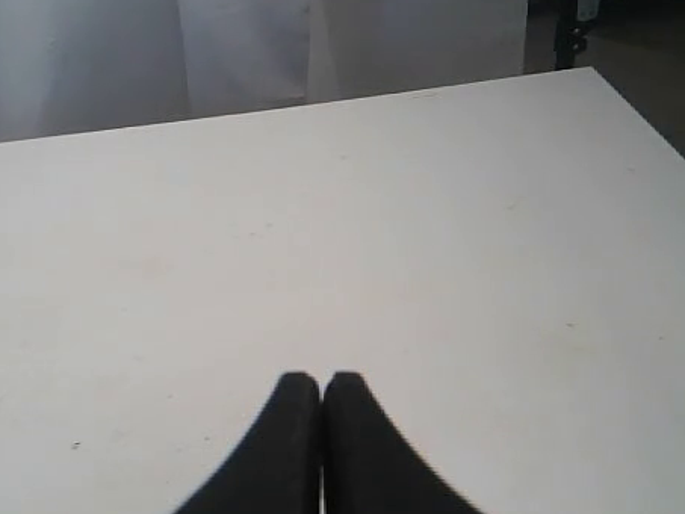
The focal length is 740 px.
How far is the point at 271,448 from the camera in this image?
90 mm

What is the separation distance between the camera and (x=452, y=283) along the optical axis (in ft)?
1.43

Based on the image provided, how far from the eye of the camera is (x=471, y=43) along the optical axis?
81.2cm

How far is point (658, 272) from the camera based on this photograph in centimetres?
42.7

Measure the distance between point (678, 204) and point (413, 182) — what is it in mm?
171

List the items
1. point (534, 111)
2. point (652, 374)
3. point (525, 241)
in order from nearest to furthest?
point (652, 374)
point (525, 241)
point (534, 111)

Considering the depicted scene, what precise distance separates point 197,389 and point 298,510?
31.6 centimetres

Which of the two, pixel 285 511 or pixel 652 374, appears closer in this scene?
pixel 285 511

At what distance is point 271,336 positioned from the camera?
1.349 ft

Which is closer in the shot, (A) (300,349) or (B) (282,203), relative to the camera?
(A) (300,349)

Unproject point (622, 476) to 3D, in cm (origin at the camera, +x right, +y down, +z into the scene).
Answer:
(11.6, 9.1, 31.6)

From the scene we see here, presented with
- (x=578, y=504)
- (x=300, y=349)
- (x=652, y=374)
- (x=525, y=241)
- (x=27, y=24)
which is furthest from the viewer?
(x=27, y=24)

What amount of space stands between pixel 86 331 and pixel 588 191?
0.33m

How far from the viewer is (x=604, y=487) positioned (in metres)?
0.31

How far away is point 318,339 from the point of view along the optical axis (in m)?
0.41

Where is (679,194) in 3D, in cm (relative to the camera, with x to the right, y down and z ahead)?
(21.5, -4.0, 49.2)

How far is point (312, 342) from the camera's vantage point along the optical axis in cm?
40.3

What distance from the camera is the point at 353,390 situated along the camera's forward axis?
109 mm

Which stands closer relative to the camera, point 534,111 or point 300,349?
point 300,349

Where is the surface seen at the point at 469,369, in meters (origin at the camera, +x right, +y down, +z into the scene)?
(0.063, 0.056, 0.375)

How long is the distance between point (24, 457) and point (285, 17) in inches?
21.16

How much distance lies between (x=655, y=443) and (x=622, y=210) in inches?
7.61

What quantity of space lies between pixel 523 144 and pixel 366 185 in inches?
4.96
